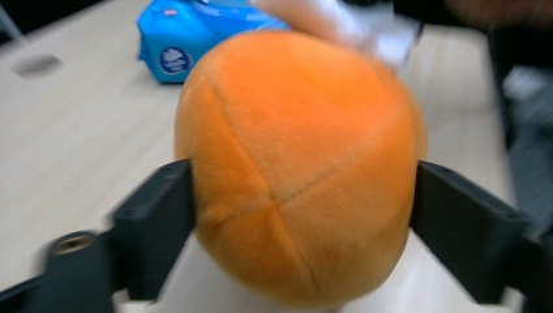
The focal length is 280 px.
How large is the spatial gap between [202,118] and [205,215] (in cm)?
2.9

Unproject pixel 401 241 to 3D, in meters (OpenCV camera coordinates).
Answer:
(0.040, 0.027, 0.090)

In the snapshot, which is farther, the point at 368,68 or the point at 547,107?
the point at 547,107

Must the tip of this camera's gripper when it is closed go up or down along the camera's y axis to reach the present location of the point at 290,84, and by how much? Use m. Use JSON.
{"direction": "up", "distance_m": 0.031}

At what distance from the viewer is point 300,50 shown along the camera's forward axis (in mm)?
99

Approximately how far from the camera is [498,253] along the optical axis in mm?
62

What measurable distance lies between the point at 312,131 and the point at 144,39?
268mm

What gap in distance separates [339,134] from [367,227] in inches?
1.08

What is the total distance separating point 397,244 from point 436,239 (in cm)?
1.1

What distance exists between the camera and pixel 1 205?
213mm

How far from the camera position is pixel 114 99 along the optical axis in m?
0.30

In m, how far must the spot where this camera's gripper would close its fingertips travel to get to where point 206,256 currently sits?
0.10

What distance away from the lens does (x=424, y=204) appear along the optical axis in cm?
8.7

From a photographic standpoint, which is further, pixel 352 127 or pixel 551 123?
pixel 551 123

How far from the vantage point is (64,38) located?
15.97 inches

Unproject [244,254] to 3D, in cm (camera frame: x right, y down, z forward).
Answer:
(-0.9, 2.8, 8.2)

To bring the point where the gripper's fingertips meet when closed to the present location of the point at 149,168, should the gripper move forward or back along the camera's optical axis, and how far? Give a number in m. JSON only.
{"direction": "forward", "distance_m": 0.119}

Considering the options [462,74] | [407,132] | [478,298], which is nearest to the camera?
[478,298]

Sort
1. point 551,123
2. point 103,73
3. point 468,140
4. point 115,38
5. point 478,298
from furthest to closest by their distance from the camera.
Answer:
point 551,123
point 115,38
point 103,73
point 468,140
point 478,298

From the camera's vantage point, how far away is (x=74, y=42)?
1.299ft

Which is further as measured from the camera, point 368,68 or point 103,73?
point 103,73

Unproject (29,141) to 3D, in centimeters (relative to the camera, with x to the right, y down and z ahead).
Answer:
(-23.0, -1.4, 26.1)

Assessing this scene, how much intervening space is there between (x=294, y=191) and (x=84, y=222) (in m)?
0.19

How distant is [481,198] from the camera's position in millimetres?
68

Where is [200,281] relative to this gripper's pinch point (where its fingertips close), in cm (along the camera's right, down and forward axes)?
(-5.6, 6.8, 5.8)

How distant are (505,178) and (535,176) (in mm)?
1136

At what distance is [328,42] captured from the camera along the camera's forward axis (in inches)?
4.20
